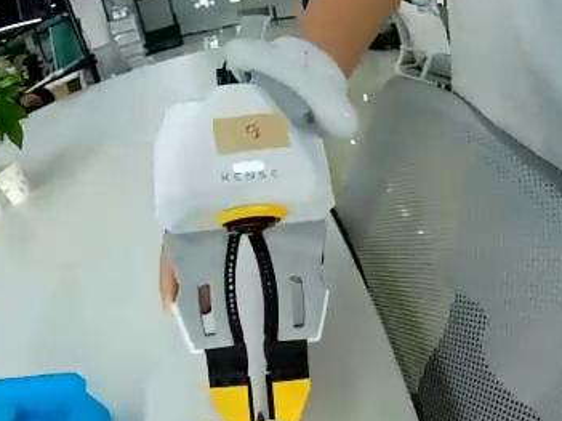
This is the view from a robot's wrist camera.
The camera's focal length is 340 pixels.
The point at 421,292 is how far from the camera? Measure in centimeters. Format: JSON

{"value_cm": 25.4}

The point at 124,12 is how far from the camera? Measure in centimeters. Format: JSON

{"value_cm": 459.7}

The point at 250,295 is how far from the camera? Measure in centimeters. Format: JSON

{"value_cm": 27.7}

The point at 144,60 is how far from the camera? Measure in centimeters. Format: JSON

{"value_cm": 513.6}

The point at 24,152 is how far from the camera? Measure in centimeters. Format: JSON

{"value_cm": 79.7}

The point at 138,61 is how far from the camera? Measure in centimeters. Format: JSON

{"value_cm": 511.2}

